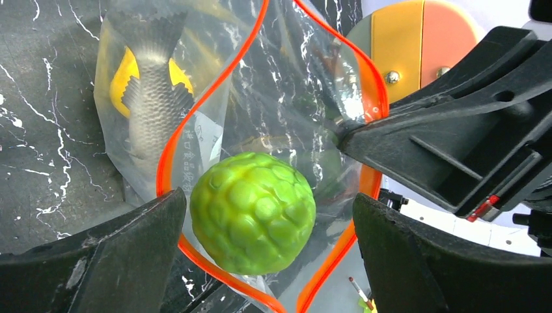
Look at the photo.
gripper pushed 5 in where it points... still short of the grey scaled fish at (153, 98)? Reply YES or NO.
NO

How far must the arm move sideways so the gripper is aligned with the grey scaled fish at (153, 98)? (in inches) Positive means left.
3.8

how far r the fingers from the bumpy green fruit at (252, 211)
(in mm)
32

